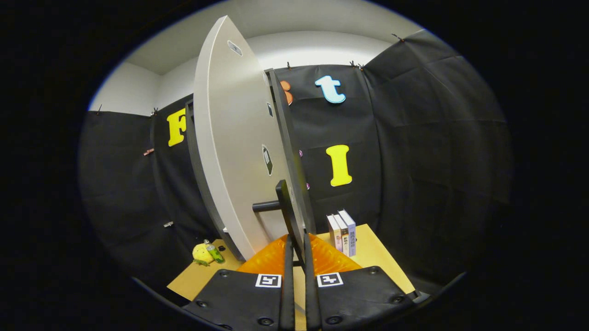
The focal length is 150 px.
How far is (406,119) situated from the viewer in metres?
0.650

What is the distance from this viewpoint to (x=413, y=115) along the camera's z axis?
0.584 meters

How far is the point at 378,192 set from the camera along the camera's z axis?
96.0 centimetres

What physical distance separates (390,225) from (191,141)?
1.302m

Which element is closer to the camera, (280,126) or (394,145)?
(280,126)

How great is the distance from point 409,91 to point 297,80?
70.2 cm

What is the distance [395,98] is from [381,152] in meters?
0.436

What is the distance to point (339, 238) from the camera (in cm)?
52.3

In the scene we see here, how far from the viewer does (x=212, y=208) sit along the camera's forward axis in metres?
0.491

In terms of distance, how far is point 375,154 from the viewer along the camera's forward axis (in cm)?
91.5

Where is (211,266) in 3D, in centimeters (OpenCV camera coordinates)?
(-48.7, 61.3, 56.7)

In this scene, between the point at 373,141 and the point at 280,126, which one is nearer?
the point at 280,126

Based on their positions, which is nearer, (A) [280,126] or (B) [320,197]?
(A) [280,126]

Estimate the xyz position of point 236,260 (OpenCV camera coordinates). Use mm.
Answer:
(-342, 567, 645)

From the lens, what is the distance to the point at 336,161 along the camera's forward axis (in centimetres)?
91.1

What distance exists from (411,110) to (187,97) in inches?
58.09

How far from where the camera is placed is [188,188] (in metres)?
0.823
